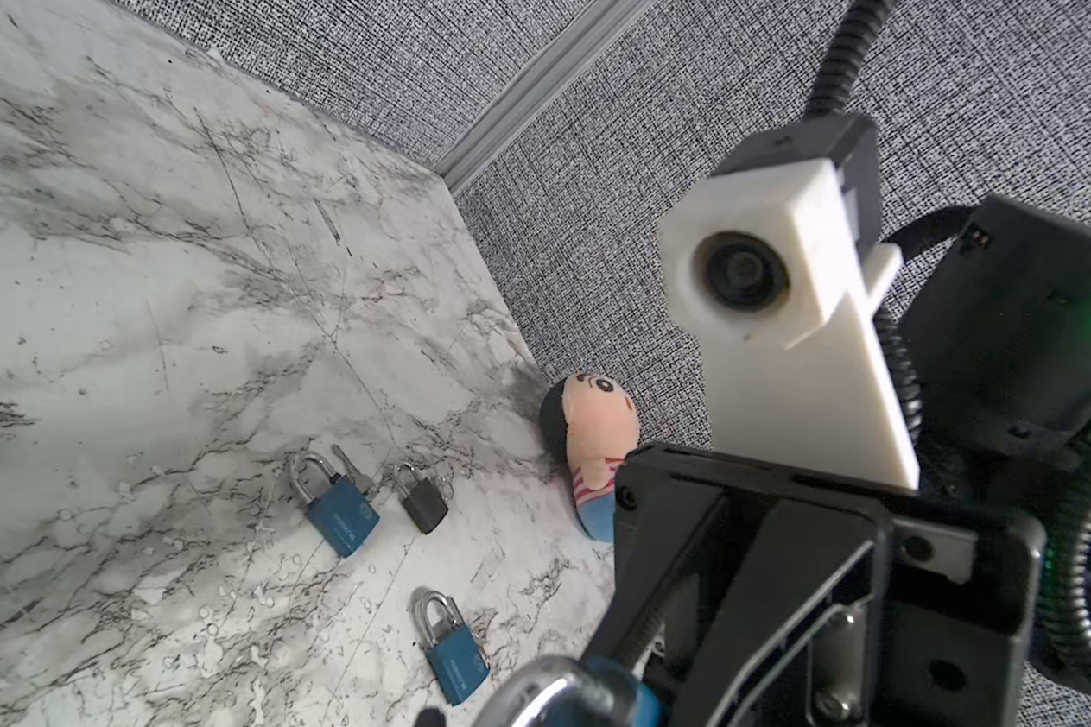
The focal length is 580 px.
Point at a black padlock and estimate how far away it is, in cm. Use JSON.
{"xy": [423, 502], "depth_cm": 41.2}
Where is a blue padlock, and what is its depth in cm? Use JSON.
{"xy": [342, 516], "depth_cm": 33.9}
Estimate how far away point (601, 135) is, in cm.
74.6
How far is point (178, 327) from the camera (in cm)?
33.2
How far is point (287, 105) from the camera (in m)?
0.553
